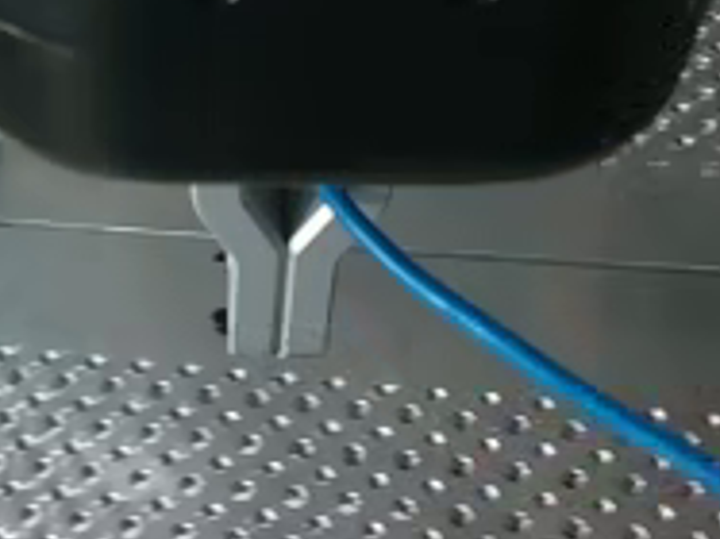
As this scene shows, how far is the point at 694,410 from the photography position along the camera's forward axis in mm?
464

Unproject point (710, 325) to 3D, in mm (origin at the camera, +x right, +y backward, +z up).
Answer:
(136, -486, -22)

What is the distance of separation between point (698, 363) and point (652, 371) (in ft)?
0.059

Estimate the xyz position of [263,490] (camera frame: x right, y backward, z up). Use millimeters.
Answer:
(-36, -442, -84)

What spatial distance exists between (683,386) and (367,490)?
128 millimetres

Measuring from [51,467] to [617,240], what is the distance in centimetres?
25.2

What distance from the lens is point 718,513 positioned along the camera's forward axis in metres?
0.440

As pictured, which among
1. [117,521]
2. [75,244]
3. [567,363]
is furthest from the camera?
[75,244]

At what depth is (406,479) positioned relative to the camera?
0.445 m

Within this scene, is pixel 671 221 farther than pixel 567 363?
Yes

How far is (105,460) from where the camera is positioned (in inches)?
17.65

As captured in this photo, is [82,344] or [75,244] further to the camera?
[75,244]

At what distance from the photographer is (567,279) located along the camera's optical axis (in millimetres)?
500

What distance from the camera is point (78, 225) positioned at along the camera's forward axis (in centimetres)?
51.8

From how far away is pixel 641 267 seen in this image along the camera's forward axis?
19.85 inches

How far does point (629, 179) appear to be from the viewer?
1.741 feet

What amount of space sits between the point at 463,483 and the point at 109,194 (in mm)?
208

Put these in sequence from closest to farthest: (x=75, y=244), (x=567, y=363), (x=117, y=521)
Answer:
(x=117, y=521), (x=567, y=363), (x=75, y=244)

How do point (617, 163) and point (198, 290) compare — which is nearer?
point (198, 290)

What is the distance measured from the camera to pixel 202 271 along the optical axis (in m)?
0.502

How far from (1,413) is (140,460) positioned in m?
0.063

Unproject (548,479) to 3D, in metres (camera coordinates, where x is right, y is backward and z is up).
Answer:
(0.068, -0.446, -0.077)

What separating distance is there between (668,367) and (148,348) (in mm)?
205
